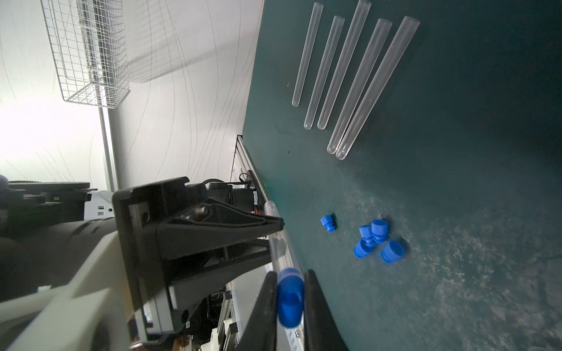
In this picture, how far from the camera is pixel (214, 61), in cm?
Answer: Somewhere near 60.1 cm.
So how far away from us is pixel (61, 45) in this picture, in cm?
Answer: 45.0 cm or so.
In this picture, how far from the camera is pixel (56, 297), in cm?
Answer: 7.8 cm.
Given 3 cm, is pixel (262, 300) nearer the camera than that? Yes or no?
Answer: No
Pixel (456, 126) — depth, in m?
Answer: That's 0.160 m.
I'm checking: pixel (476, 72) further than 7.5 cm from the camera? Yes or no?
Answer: Yes
